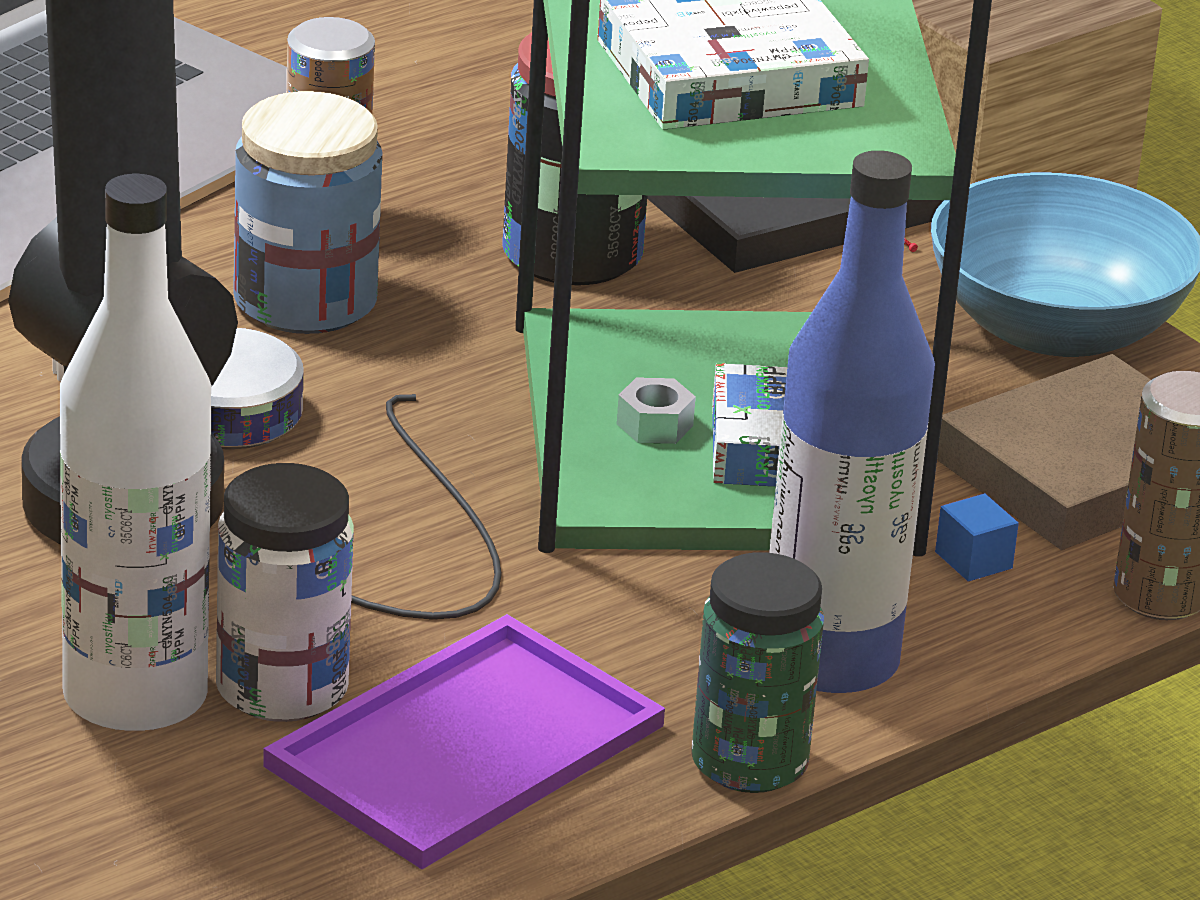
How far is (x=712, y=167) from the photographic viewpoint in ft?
7.55

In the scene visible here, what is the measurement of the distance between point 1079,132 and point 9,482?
1912 mm

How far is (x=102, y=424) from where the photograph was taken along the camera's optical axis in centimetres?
215.8

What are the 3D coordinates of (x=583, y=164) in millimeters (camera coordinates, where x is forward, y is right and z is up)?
(2297, -9, 151)

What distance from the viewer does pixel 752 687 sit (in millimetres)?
2200

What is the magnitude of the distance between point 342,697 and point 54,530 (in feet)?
0.70

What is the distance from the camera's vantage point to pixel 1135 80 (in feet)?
13.69

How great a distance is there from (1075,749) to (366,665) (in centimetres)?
146.6

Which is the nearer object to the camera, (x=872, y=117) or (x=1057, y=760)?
(x=872, y=117)

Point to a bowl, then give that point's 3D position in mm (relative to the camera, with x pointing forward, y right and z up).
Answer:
[1070, 261], at (2698, 292, 117)

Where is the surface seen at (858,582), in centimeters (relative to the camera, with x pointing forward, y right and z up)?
(228.3, 13.6, -7.0)

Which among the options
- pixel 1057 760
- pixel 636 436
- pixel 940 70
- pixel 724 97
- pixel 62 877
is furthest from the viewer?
pixel 940 70

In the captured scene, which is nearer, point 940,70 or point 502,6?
point 502,6

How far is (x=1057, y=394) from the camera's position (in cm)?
253.4

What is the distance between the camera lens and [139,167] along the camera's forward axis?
2280mm

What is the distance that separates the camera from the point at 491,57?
2.91 metres

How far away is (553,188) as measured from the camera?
2.63 m

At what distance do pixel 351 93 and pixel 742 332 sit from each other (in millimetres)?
279
